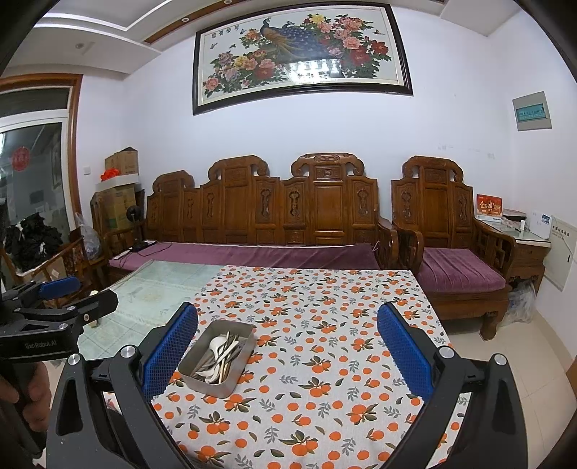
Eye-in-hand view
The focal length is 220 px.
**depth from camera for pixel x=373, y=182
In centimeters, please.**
142.5 cm.

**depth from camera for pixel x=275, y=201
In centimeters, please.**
161.0 cm.

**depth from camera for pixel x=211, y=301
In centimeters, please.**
74.1 cm.

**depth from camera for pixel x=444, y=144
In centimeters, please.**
122.1 cm.

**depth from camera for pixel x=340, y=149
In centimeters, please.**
145.4 cm.

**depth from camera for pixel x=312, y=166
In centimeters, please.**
151.2 cm.

